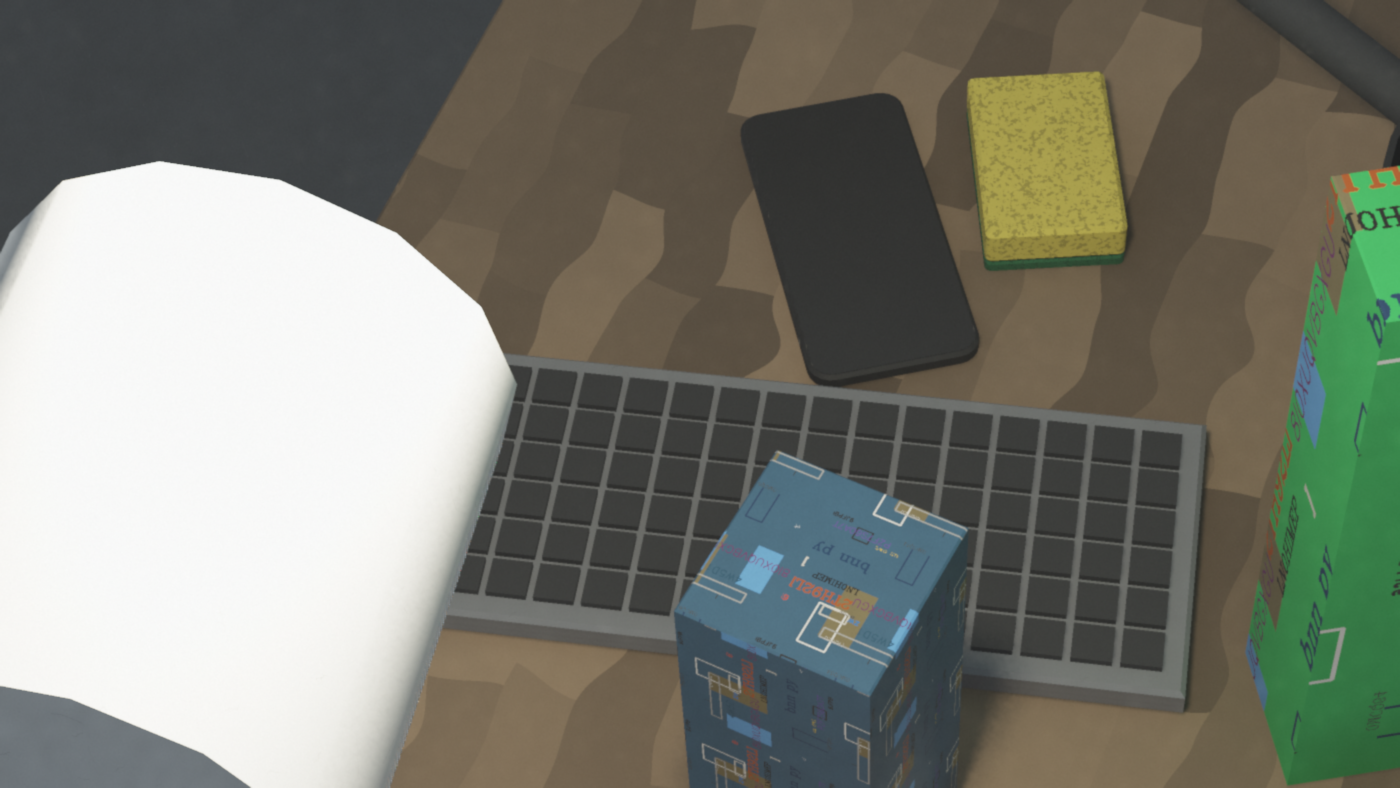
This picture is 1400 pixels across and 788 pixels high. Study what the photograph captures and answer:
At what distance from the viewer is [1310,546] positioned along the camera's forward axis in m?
1.079

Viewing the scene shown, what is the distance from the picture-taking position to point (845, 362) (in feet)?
4.228

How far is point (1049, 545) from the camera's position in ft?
3.999

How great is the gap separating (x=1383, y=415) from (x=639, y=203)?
452 millimetres

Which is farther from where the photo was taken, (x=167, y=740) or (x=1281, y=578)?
(x=1281, y=578)

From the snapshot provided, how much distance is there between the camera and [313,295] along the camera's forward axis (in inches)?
20.00

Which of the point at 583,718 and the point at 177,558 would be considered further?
the point at 583,718

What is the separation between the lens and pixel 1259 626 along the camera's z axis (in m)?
1.174

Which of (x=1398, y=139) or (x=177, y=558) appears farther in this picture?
(x=1398, y=139)

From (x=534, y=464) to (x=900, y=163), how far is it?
22.4cm

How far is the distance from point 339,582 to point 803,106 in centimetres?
90.5

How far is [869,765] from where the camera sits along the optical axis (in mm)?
1022

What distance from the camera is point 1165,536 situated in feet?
4.000

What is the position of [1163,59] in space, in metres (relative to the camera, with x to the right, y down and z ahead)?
(0.207, -0.150, 1.395)

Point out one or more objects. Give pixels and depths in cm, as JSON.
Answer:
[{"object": "sponge", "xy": [1045, 171], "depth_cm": 132.6}]

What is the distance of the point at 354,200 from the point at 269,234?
1694 millimetres

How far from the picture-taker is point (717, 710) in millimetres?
1046

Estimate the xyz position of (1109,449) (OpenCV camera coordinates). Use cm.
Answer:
(16.4, 2.2, 124.6)
